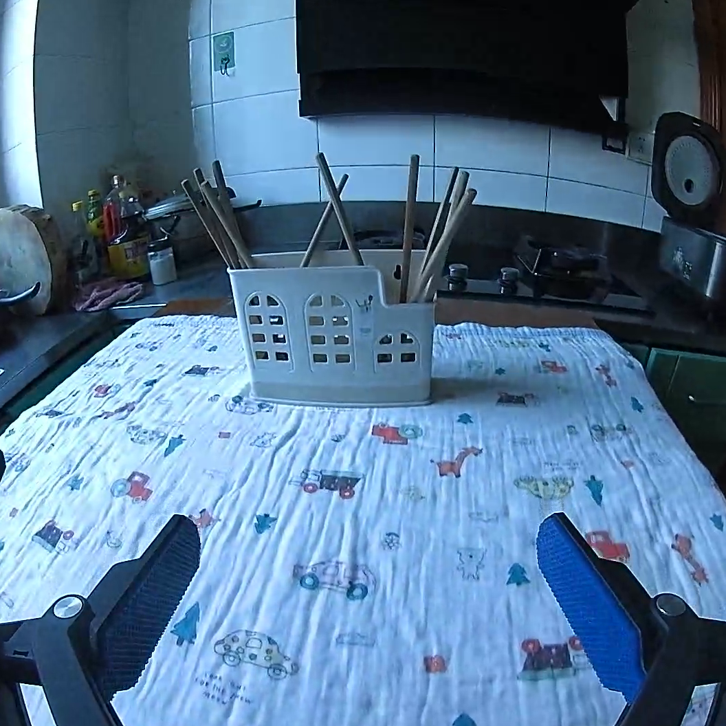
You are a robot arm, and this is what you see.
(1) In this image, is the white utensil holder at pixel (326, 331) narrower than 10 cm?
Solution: No.
